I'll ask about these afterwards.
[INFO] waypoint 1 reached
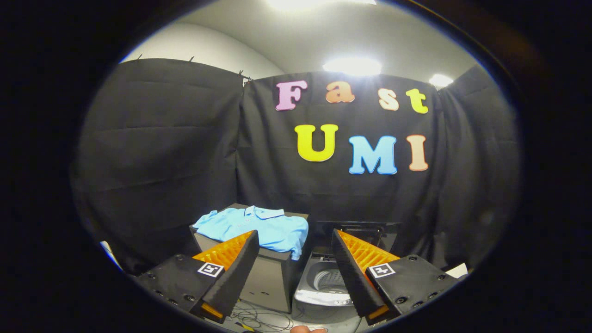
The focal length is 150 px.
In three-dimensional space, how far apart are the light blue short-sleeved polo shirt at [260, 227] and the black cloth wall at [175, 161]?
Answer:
75.7 cm
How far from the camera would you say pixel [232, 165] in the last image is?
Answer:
111.7 cm
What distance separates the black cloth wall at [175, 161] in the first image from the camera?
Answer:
70.8 cm
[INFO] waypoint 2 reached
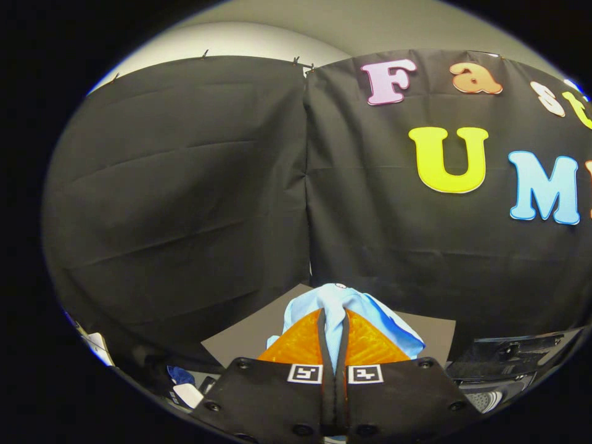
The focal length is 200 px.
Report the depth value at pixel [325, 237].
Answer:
92.0 cm
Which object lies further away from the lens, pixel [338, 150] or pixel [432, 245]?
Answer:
Pixel [338, 150]
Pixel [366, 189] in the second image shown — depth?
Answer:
79.3 cm
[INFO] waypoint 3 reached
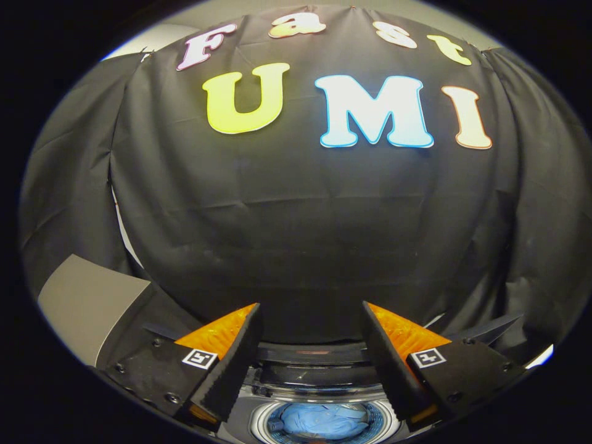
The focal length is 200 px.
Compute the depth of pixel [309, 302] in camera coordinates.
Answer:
77.0 cm
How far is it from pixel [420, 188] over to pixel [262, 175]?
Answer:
50.1 cm
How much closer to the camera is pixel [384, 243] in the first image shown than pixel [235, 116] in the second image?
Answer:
22.3 cm
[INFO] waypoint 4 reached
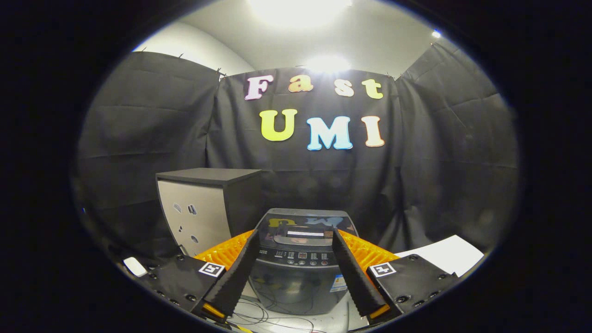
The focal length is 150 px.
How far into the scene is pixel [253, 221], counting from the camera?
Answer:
55.8 cm
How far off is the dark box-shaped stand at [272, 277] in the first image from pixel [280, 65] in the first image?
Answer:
321.4 cm
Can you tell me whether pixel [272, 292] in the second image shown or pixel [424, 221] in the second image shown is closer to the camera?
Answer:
Pixel [424, 221] in the second image shown
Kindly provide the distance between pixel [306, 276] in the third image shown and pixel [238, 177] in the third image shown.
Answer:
47.1 cm
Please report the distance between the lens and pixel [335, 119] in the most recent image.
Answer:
111.1 cm
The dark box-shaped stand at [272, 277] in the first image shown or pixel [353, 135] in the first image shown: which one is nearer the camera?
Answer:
The dark box-shaped stand at [272, 277] in the first image shown
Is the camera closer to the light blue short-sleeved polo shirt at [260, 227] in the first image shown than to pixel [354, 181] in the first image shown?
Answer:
Yes
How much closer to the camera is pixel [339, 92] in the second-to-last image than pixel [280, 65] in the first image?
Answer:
162.9 cm
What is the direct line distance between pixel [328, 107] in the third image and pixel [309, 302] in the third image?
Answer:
81.4 cm
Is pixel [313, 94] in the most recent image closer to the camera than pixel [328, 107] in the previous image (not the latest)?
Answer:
No
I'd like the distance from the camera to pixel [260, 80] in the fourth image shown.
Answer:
117.5 cm
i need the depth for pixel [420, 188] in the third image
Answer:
53.7 cm
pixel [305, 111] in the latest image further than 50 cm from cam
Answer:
Yes
